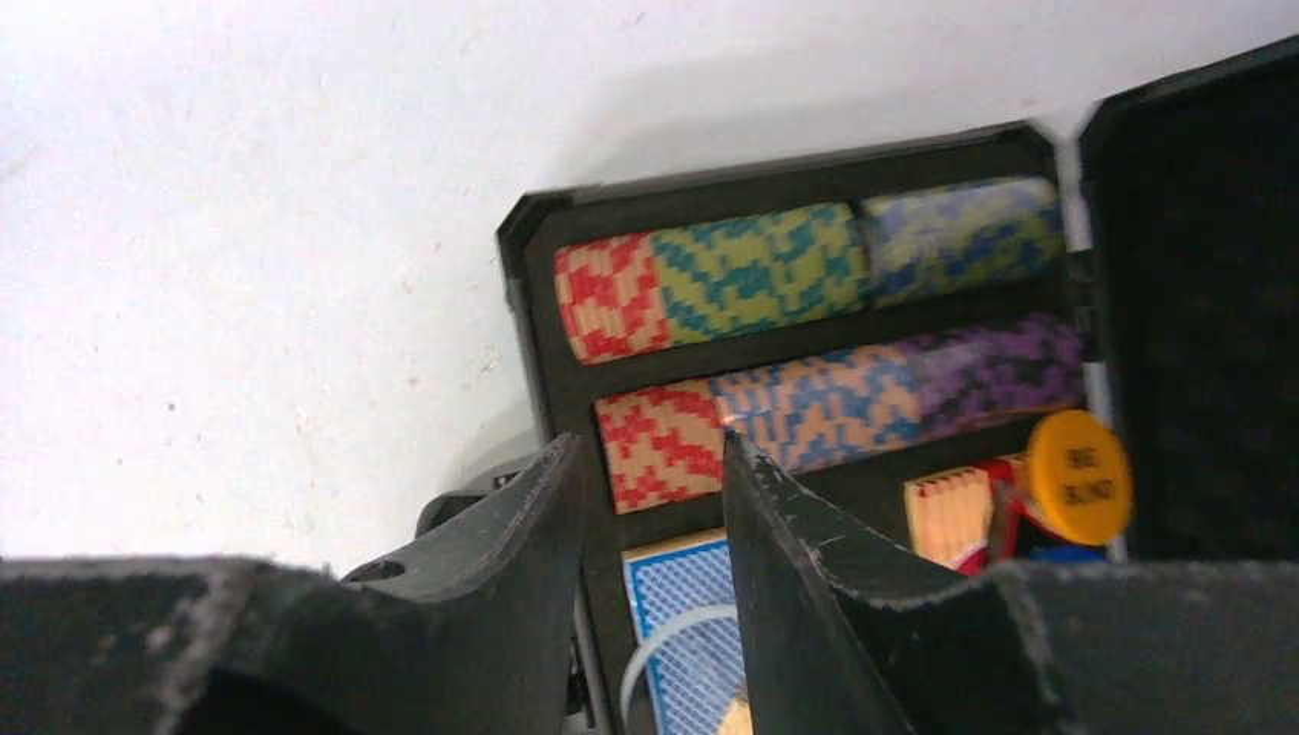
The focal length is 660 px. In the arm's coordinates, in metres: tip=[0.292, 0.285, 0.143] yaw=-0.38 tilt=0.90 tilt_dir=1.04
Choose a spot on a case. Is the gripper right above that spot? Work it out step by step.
Case: at (1178, 291)
Where the gripper would land: (620, 423)
Offset right in the image ≈ 0.194 m
Offset up in the image ≈ 0.043 m
Image right, in the arm's axes = (cos(yaw), sin(yaw)) = (cos(-0.38), sin(-0.38)) = (0.929, -0.371)
Image up, in the arm's axes = (-sin(yaw), cos(yaw)) = (0.371, 0.929)
Move = offset right * image right + offset up * image up = 0.194 * (0.929, -0.371) + 0.043 * (0.371, 0.929) = (0.196, -0.032) m
New position = tip + move = (0.292, 0.285) + (0.196, -0.032) = (0.488, 0.253) m
Length of the move = sqrt(0.196^2 + (-0.032)^2) = 0.199 m
Lined up (within 0.02 m)? 0.199 >= 0.02, so no
